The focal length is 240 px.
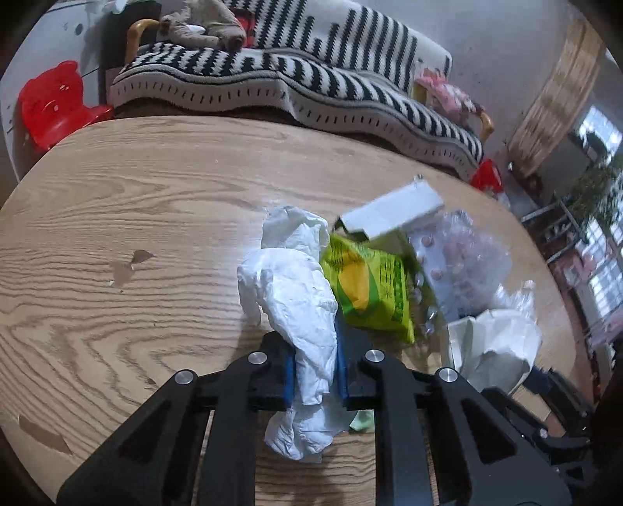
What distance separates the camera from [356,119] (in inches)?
29.33

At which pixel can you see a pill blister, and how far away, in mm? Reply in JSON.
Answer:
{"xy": [432, 265], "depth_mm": 164}

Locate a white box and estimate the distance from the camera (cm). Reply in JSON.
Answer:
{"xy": [393, 212], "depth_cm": 20.4}

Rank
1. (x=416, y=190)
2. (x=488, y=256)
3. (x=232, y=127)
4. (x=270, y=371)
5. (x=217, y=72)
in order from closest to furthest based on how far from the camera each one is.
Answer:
(x=270, y=371)
(x=488, y=256)
(x=416, y=190)
(x=232, y=127)
(x=217, y=72)

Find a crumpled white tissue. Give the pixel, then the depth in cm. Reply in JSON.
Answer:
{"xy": [296, 296], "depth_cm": 8.9}

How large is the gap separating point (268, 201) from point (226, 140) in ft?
0.439

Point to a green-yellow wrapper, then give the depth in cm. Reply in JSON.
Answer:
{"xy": [370, 288], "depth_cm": 15.0}

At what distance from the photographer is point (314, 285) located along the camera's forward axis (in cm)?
9.7

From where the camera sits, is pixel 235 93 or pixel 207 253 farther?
pixel 235 93

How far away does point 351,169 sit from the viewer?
0.326m

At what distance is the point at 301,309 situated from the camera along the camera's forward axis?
87 mm

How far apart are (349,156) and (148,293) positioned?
328 mm

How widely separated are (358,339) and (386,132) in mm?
891

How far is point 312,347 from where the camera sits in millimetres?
80

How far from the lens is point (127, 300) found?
132mm

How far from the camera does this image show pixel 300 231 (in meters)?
0.126

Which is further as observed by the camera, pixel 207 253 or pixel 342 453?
pixel 207 253

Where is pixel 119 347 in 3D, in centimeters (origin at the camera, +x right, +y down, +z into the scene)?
(-12.9, 6.4, 11.1)

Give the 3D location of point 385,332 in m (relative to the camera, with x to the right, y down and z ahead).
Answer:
(0.059, 0.066, 0.181)

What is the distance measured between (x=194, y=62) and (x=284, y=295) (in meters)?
0.854

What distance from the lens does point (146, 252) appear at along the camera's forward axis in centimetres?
15.9
